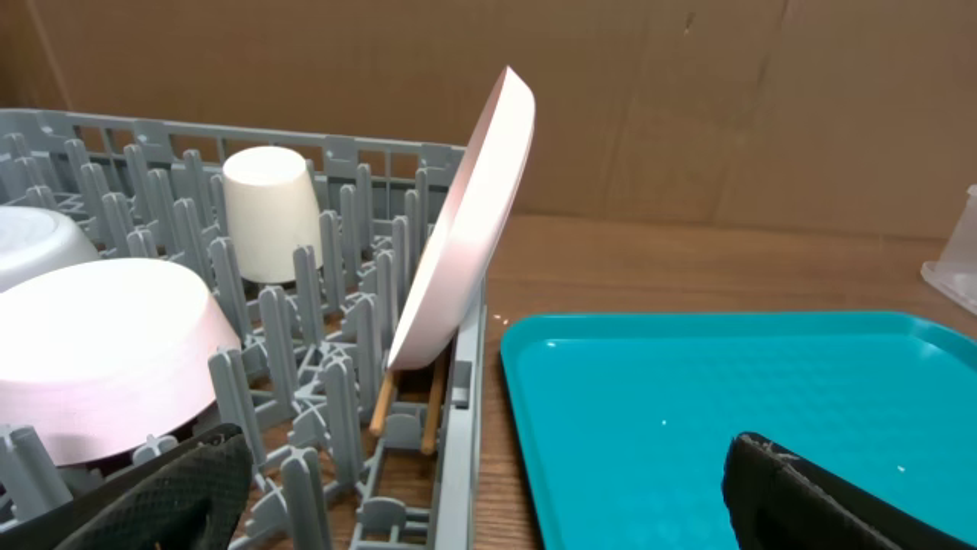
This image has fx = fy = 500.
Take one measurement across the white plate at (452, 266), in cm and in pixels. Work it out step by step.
Actual span ~ 15.0 cm
Edge pixels: (412, 368), (524, 86)
Span in the image = sqrt((524 - 412)**2 + (368 - 86)**2) = 303 px
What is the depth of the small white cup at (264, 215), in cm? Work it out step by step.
Actual span ~ 6.3 cm
Edge pixels: (228, 219), (318, 210)
Span in the image = sqrt((318 - 228)**2 + (219 - 210)**2) = 90 px
Depth = focal length * actual span / span in the image = 500 * 6.3 / 90 = 35.0 cm
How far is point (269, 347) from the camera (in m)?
0.28
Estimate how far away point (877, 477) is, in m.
0.30
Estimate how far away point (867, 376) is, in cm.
38.9
